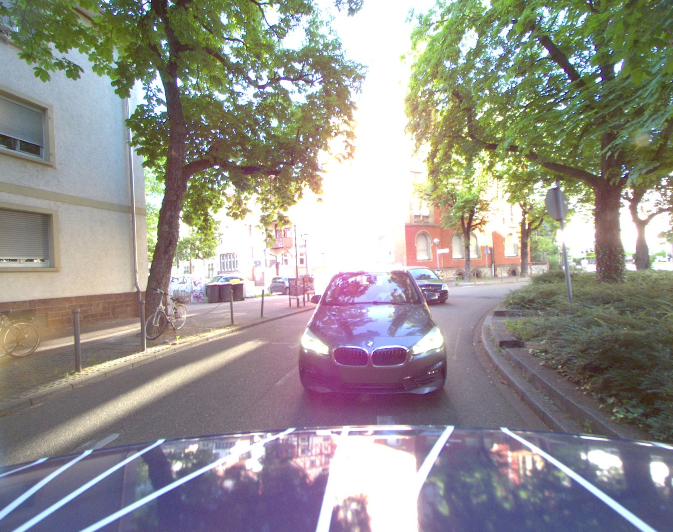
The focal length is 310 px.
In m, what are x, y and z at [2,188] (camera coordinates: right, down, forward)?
(-8.46, -1.97, 8.22)

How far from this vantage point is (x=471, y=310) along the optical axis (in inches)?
439

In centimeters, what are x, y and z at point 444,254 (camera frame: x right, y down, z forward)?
(1032, -104, 2885)

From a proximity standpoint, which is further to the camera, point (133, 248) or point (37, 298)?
point (133, 248)

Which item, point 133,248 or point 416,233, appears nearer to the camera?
point 133,248

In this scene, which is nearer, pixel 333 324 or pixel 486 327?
pixel 333 324

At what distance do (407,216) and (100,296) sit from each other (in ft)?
72.7

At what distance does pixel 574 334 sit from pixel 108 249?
1265 centimetres

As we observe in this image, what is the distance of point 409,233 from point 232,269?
29258 millimetres

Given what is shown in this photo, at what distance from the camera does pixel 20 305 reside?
8.40m

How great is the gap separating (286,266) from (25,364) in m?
37.0

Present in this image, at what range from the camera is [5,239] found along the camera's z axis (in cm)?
834

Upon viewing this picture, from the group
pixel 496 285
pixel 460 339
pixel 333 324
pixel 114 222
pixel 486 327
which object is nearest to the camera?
pixel 333 324

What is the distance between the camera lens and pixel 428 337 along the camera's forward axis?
11.7 ft

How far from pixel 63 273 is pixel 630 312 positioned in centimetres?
1313

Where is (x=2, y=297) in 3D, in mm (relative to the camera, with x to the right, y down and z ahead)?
(-8424, 811, 8111)

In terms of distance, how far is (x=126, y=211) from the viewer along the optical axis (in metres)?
11.1

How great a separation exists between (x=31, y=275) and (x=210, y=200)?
5704mm

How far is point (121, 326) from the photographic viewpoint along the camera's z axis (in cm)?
1019

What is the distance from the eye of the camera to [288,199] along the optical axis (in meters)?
11.5

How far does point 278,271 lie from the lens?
4406 centimetres

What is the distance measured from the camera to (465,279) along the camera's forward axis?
1017 inches

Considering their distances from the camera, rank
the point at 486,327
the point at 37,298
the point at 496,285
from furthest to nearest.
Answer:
the point at 496,285
the point at 37,298
the point at 486,327
